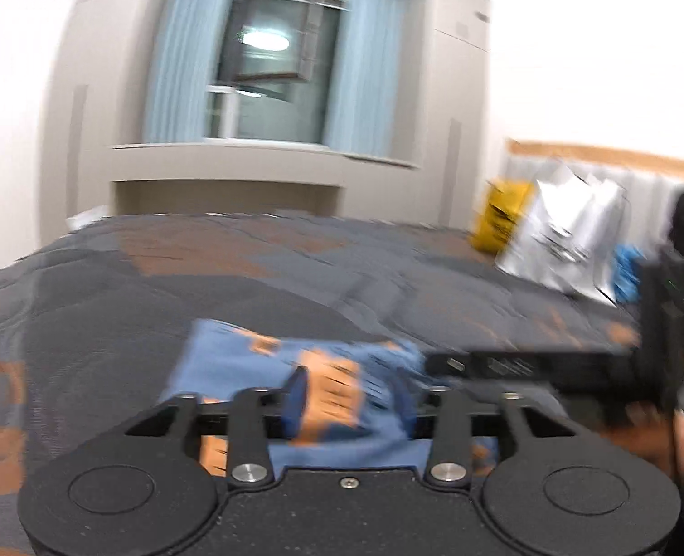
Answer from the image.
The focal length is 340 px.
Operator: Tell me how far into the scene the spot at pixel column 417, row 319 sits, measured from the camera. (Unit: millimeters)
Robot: around 453 mm
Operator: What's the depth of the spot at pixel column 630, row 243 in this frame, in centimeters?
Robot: around 96.8 cm
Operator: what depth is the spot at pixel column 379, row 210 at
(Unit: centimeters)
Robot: around 206.1 cm
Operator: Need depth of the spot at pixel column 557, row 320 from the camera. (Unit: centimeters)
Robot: around 49.9 cm
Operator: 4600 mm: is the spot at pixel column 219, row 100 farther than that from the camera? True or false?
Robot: false
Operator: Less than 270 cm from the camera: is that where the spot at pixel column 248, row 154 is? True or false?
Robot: true
